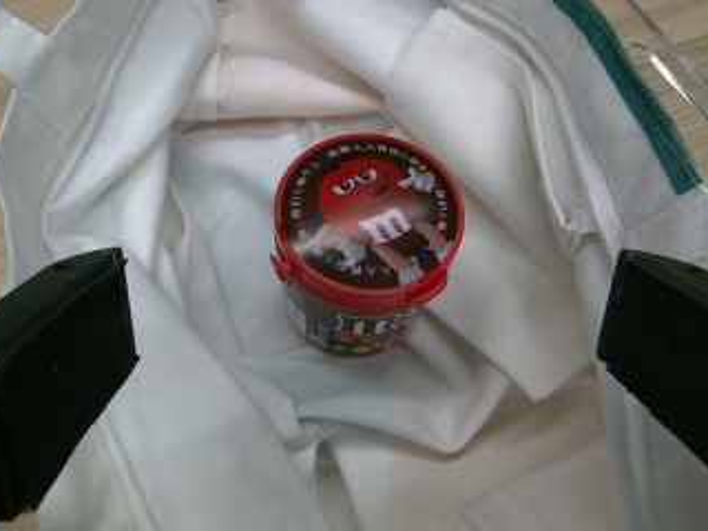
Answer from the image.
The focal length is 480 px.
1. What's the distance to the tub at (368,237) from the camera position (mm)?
~155 millimeters
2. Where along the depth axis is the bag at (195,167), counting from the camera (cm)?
~25 centimeters
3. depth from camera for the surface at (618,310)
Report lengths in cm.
~9 centimeters
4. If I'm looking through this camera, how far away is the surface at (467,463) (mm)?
~198 millimeters
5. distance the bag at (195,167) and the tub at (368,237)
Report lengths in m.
~0.14 meters
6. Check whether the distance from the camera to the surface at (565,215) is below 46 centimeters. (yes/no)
Yes
